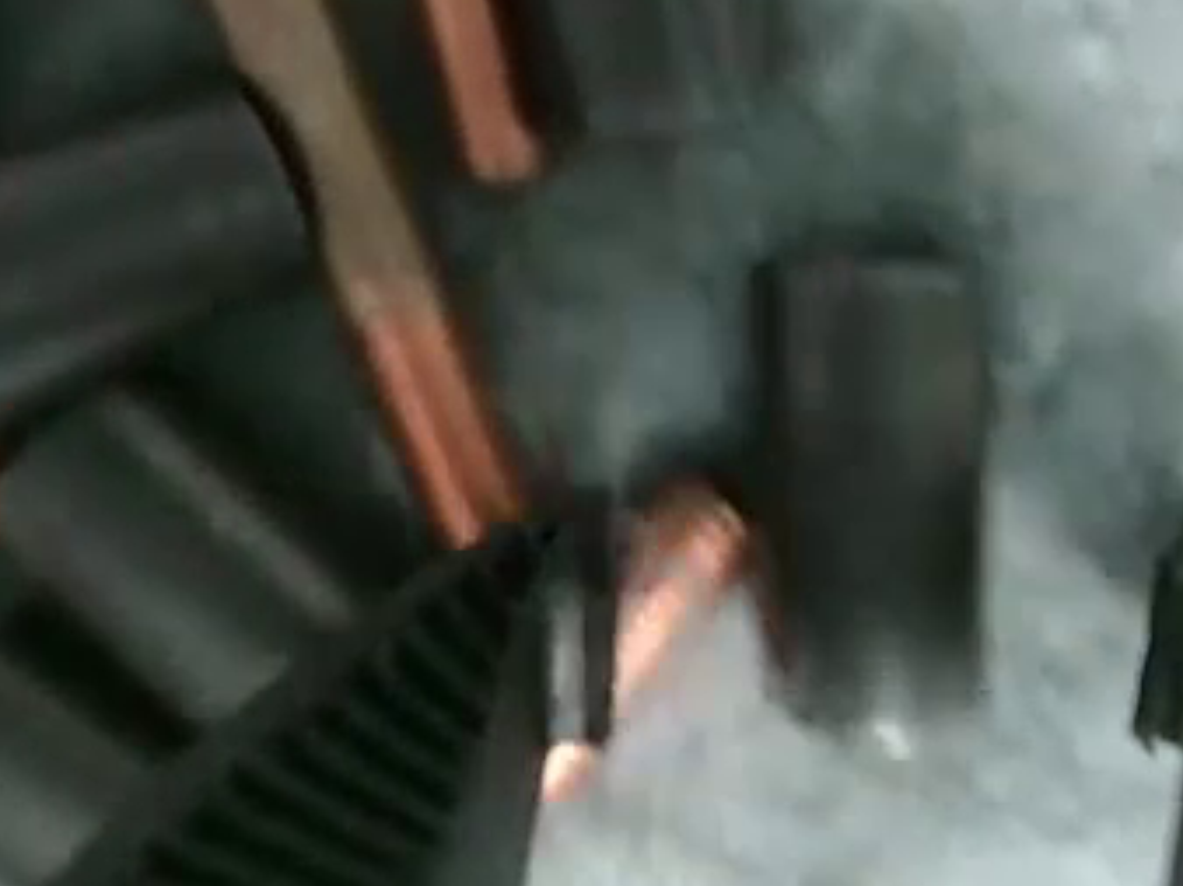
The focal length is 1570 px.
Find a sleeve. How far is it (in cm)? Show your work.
Location: (869, 418)
Endpoints: (856, 725), (870, 238)
Apparent size = √((870 - 856)² + (725 - 238)²) = 487 px
Real size ≈ 3.6 cm
Depth = focal length × real size / apparent size = 1570 × 3.6 / 487 = 11.6 cm
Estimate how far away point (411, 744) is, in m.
0.097
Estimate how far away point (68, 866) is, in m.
0.083
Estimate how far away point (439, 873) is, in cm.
9.0
